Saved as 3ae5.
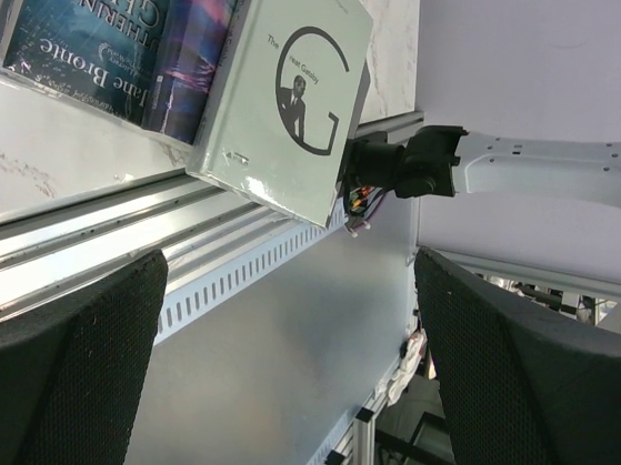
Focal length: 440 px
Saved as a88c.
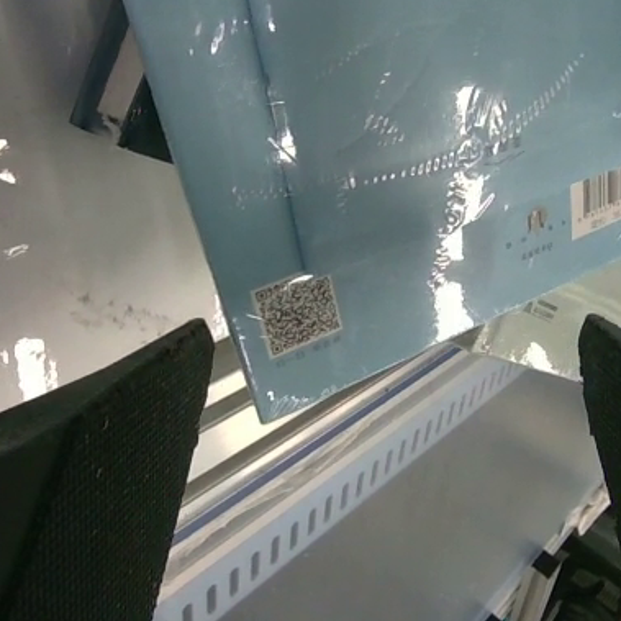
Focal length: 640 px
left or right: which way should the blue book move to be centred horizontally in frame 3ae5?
right
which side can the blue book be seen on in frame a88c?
right
